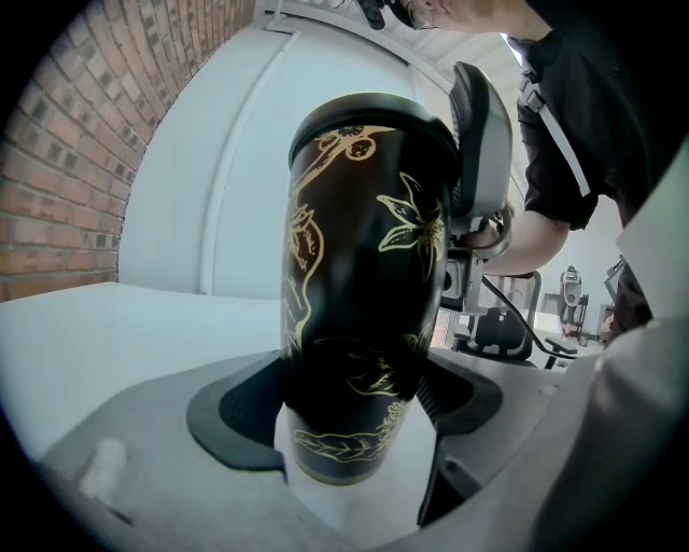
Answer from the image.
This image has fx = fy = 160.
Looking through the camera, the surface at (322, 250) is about 2.7 inches away.
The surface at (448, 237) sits 3.0 inches from the camera.
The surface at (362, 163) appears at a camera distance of 2.5 inches.
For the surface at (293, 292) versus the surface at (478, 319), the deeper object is the surface at (478, 319).
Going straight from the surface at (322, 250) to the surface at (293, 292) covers 1.0 inches.
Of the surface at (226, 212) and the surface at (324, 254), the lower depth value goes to the surface at (324, 254).
